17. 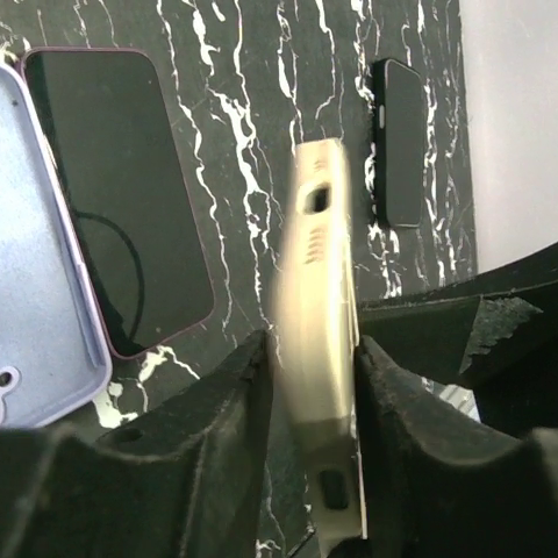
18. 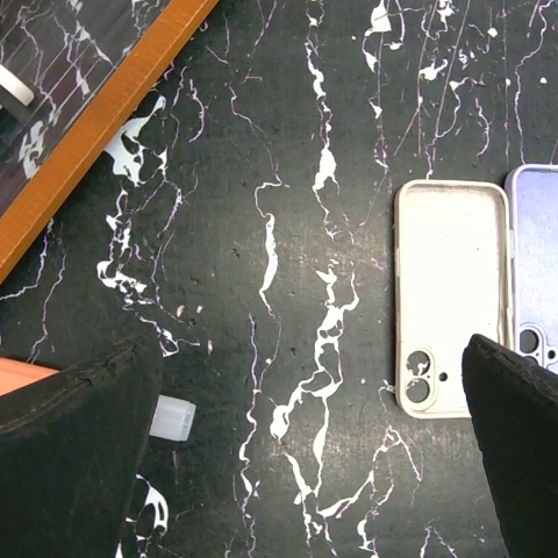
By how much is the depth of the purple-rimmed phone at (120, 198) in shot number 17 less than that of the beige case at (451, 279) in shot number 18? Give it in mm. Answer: 78 mm
